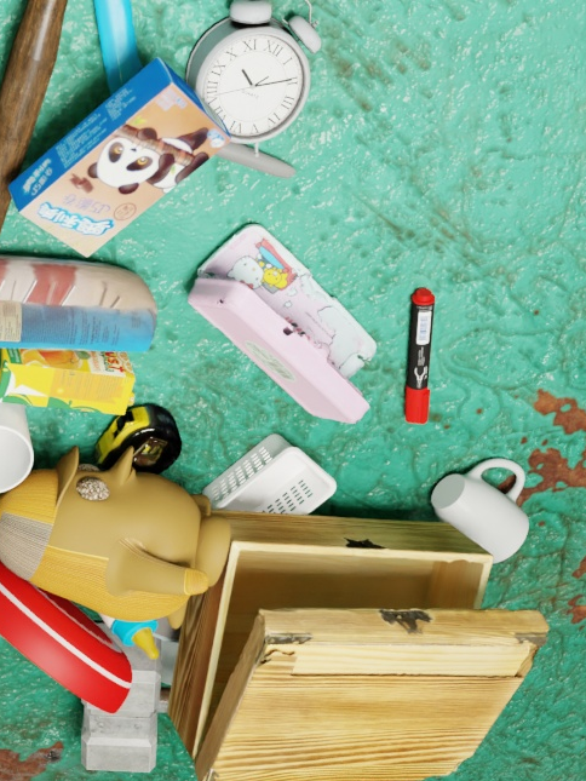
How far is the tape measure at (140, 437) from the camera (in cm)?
105.3
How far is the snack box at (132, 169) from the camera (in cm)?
83.9
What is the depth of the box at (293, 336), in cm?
99.9
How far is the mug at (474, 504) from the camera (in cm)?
117.8
